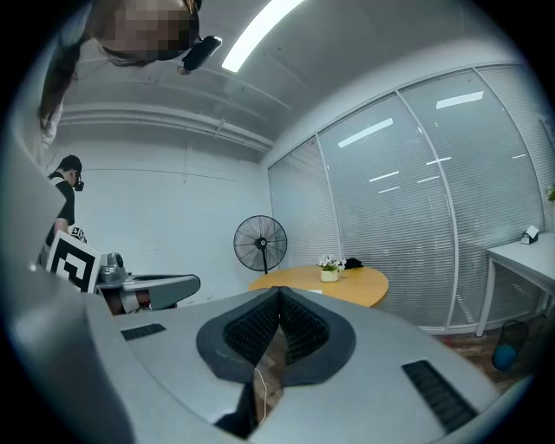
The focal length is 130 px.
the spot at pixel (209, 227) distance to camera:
1.69 m.
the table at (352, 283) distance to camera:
0.71 m.
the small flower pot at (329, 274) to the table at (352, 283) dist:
0.15 m.
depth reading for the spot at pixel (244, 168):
2.18 m.
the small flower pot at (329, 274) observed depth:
0.80 m.
